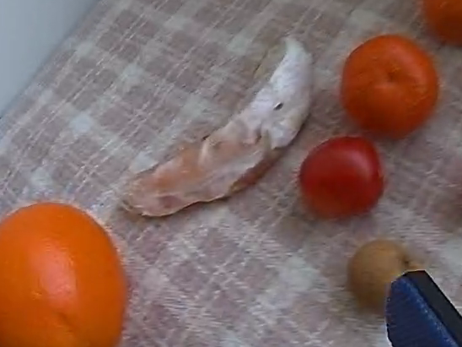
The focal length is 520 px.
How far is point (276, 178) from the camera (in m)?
0.20
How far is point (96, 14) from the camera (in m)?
0.32
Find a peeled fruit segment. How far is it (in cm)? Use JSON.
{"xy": [235, 135], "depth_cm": 20.1}
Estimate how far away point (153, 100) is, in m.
0.26
